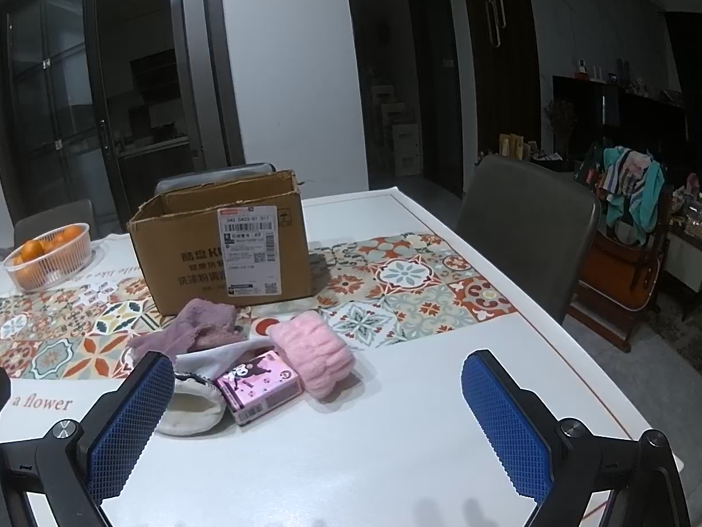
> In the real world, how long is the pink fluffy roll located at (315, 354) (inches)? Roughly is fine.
3
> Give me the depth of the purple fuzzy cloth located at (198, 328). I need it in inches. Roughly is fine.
13
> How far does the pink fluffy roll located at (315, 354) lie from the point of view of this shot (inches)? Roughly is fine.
12
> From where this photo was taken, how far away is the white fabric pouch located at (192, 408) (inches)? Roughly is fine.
11
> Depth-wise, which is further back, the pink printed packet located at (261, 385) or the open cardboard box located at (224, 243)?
open cardboard box
